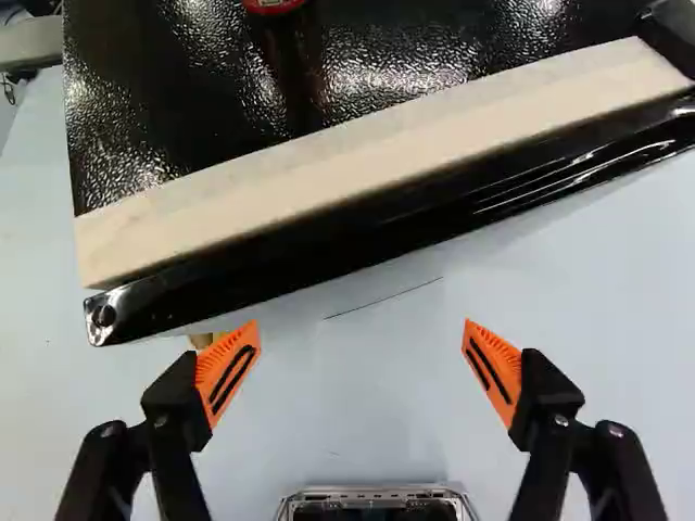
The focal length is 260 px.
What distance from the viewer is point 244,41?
18.9 cm

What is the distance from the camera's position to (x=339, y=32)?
0.187 metres

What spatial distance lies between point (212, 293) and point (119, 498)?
10.3 cm

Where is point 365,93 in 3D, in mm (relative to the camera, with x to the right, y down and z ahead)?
(5, -122, 177)

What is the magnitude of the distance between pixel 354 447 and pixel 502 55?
3.351 ft

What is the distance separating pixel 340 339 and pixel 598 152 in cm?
85.8

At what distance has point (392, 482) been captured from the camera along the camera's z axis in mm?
851

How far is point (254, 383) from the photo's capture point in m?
0.917

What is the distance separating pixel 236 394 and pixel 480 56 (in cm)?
106.6

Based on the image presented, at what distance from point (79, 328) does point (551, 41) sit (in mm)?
1498

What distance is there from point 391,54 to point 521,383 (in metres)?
0.221

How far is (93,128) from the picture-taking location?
7.02 inches

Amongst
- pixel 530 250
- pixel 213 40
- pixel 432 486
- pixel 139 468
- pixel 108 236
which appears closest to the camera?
pixel 139 468

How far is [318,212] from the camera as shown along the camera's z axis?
166mm

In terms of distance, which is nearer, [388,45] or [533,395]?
[533,395]

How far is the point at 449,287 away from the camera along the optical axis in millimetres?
958

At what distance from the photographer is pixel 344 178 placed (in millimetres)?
165

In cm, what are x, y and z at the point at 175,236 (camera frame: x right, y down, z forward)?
(-11.4, -2.3, 16.2)

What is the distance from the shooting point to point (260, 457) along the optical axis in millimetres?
870

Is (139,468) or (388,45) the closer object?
(139,468)

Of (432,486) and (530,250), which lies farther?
(530,250)

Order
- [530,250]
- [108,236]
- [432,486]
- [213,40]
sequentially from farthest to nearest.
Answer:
[530,250] → [432,486] → [213,40] → [108,236]

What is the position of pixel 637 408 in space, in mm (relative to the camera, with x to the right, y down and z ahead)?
(973, 474, 867)
